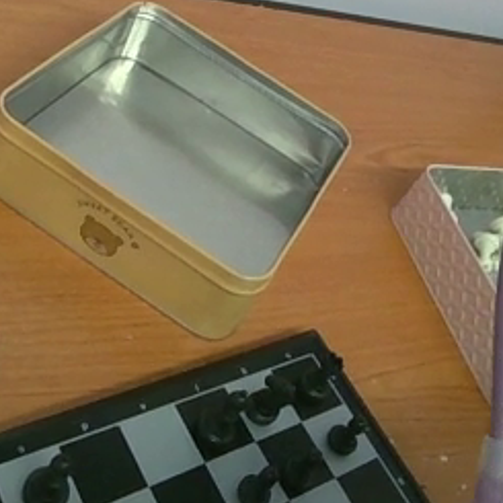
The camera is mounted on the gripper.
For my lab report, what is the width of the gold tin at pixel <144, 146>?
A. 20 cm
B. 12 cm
A

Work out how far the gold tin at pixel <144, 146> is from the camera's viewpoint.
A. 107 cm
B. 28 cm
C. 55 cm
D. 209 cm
C

